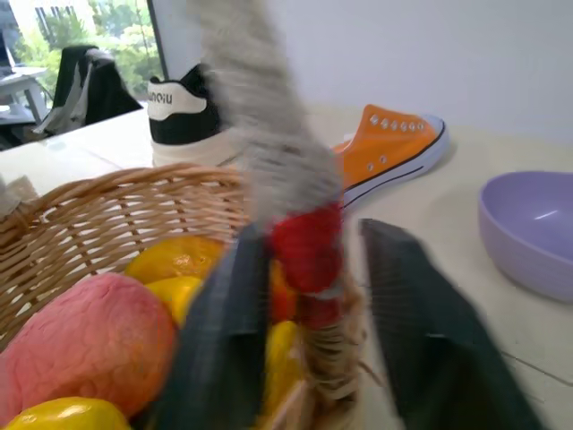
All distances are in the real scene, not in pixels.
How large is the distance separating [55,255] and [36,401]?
3.96 inches

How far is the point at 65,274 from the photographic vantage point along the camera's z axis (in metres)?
0.213

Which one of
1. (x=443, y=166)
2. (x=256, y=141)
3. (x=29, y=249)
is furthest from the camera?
(x=443, y=166)

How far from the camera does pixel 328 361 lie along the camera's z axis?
0.324 ft

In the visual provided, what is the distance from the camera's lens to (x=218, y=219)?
0.784ft

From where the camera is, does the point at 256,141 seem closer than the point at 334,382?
Yes

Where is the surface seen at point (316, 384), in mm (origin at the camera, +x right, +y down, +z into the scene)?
(10, 51, 105)

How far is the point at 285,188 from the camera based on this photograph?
0.070 m

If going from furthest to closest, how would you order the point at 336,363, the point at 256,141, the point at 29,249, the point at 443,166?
the point at 443,166 → the point at 29,249 → the point at 336,363 → the point at 256,141

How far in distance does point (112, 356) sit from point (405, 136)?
14.45 inches

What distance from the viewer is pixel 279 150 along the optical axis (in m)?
0.068

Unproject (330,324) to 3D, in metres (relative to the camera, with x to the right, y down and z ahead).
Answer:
(0.013, 0.029, 0.092)

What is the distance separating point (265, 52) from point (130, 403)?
13.6 centimetres

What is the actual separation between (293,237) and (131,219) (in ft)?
0.613

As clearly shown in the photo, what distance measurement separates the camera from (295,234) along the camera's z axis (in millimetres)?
74

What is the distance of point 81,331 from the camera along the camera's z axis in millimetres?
135

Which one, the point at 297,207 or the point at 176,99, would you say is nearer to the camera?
the point at 297,207

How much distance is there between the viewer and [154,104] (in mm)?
414

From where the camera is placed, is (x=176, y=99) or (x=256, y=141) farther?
(x=176, y=99)

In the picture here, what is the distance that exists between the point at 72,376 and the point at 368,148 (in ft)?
1.033

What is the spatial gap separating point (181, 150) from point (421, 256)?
0.397 m

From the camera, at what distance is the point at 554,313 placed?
0.720 feet

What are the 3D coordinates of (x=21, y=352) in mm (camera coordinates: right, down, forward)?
(-99, 53, 134)
